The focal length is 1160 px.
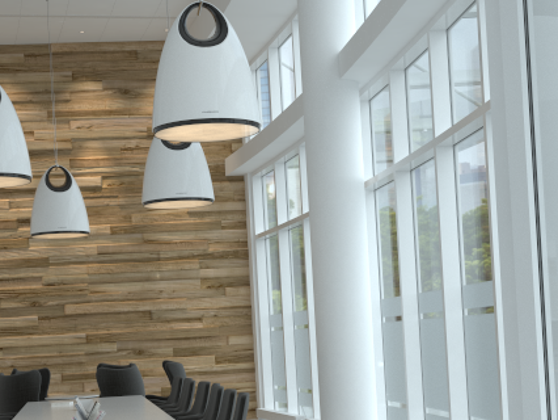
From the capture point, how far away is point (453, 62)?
432 inches

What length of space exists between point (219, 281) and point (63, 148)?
11.6 feet

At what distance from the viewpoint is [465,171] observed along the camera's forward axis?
1067cm

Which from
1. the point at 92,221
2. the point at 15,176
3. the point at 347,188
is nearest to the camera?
the point at 15,176

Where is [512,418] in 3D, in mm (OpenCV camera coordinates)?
(809, 718, 3981)

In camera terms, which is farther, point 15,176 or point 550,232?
point 15,176

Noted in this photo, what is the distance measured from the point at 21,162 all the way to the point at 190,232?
9190 millimetres

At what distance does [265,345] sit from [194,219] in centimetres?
254

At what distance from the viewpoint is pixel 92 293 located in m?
20.1

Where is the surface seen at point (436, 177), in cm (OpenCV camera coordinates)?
(148, -29, 1103)

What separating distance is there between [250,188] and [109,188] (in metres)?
2.46

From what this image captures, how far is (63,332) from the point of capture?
1994cm

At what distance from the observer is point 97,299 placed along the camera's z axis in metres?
20.0

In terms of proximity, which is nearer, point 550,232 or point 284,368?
point 550,232

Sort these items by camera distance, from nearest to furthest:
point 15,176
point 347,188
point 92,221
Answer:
point 15,176
point 347,188
point 92,221

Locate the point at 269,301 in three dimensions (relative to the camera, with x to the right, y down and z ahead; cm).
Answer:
(-17, 158, 2013)

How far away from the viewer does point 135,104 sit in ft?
67.4

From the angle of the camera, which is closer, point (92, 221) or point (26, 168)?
point (26, 168)

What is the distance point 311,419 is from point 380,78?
5.60 meters

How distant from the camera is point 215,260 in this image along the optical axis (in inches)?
804

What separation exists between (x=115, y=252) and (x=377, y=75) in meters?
8.30

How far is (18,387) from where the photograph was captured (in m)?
15.6

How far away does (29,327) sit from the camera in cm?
1986
